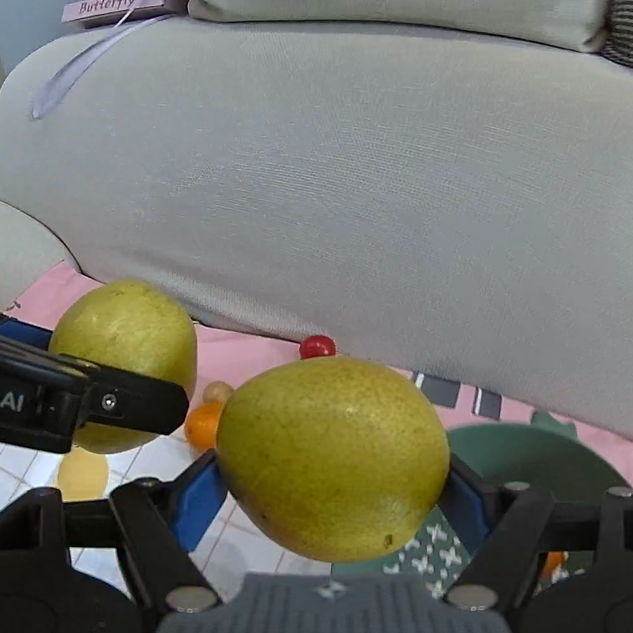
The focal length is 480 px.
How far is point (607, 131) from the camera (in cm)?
29.7
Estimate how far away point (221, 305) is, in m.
0.47
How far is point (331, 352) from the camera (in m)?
0.42
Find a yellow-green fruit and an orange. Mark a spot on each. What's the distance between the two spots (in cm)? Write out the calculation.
Yellow-green fruit: pixel (331, 452), depth ≈ 10.6 cm
Orange: pixel (203, 420), depth ≈ 33.7 cm
Offset across the image ≈ 10.0 cm
Depth offset = 33.7 − 10.6 = 23.1 cm
Straight-line distance = √(offset across the image² + depth offset²) = √(10.0² + 23.1²) = 25.2 cm
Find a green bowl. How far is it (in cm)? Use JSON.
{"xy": [543, 452], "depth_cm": 27.6}
